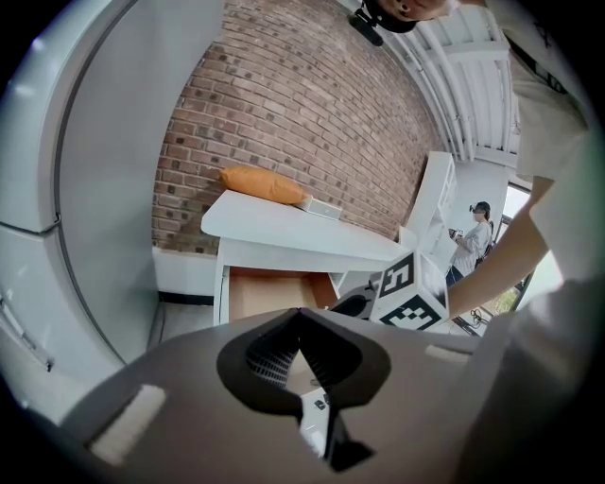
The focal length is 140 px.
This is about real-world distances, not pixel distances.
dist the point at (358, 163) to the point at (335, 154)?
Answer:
roughly 22.7 cm
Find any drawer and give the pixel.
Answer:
(268, 293)
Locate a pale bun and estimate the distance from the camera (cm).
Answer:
not visible
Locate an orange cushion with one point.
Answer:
(263, 184)
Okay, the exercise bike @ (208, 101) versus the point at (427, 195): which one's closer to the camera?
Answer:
can't see any exercise bike
